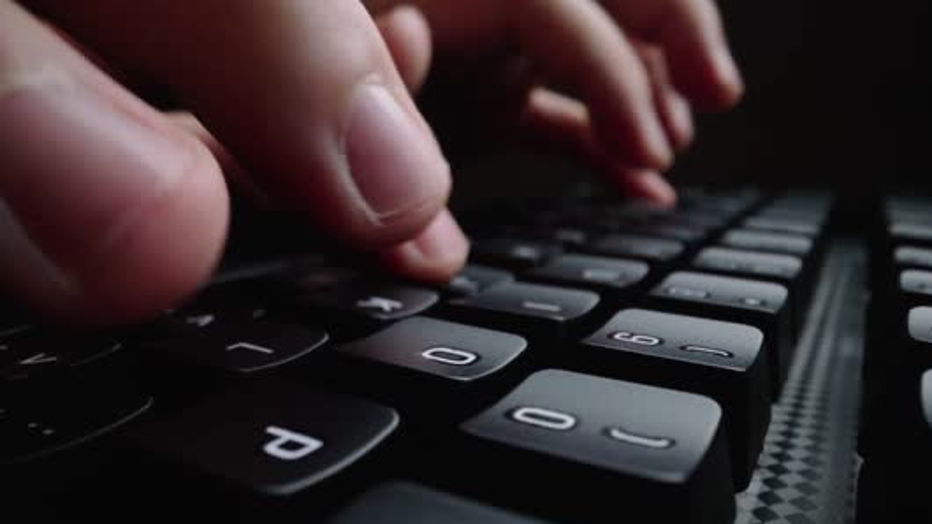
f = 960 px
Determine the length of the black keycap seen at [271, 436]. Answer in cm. 1.4
